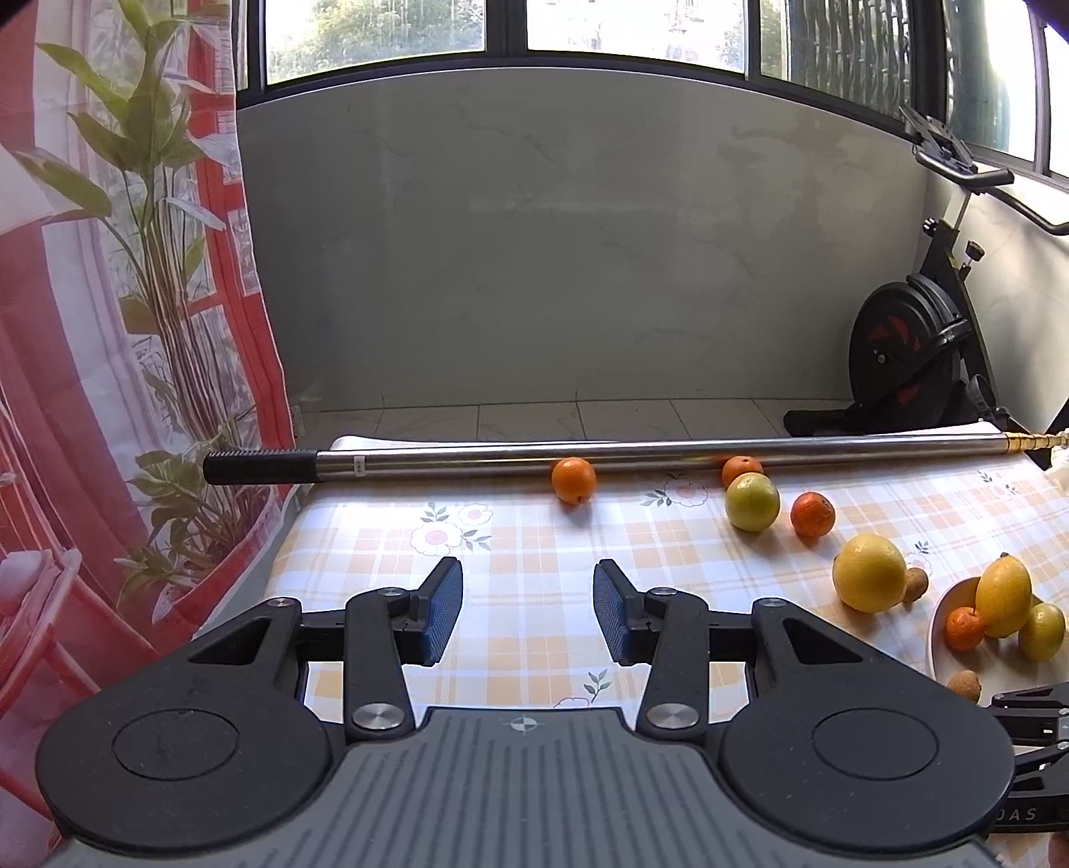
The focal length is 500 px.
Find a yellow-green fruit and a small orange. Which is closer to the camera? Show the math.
Yellow-green fruit: at (870, 567), depth ≈ 27.4 cm
Small orange: at (573, 474), depth ≈ 39.6 cm
Comparison: 27.4 < 39.6
Closer: yellow-green fruit
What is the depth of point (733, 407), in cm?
150.7
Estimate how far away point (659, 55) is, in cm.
107.5
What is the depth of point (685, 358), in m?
1.47
